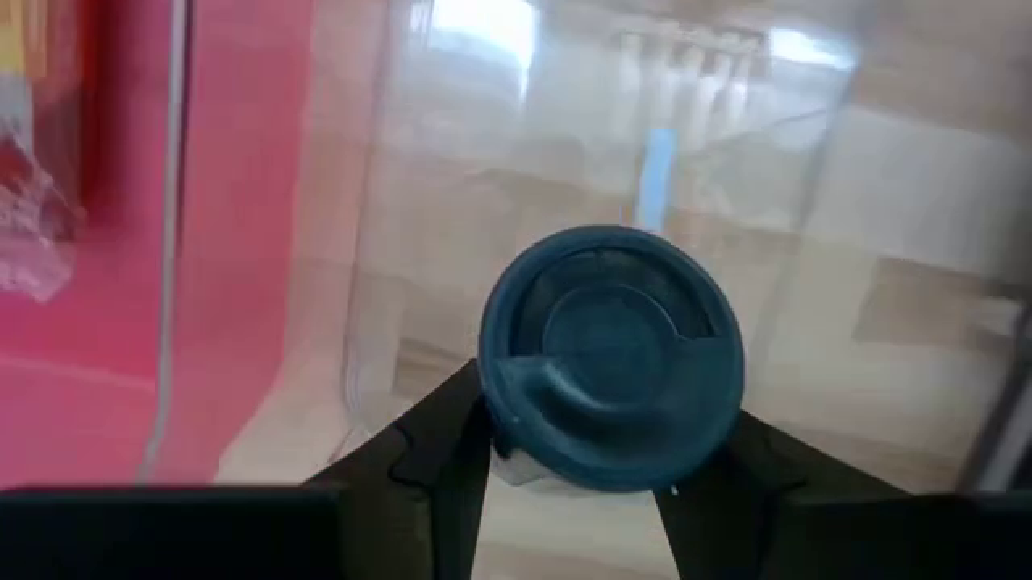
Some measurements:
Looking at the dark blue cap seen at (613, 358), how wide is it in centimetres? Roughly is fine.
Looks like 4 cm.

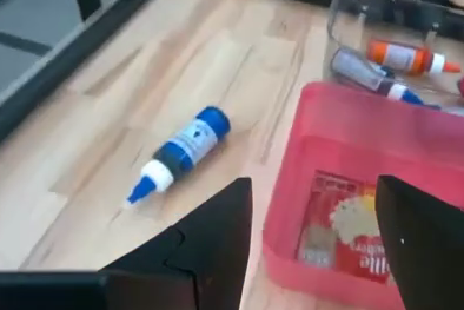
Looking at the blue-capped bottle seen at (181, 150), how wide is it in centimetres? Roughly is fine.
Looks like 3 cm.

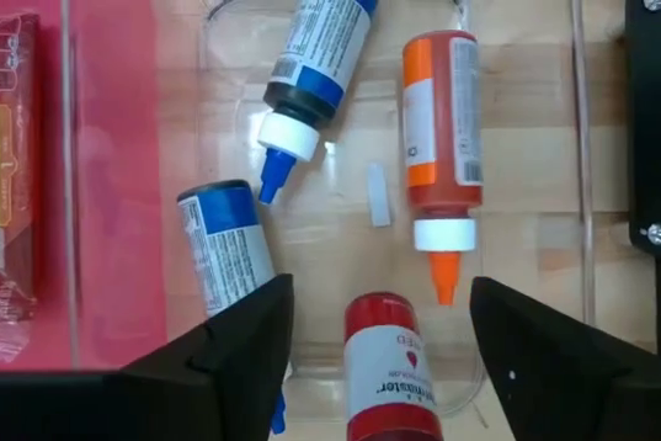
Looking at the orange bottle seen at (437, 123), how wide is it in centimetres? Roughly is fine.
Looks like 3 cm.

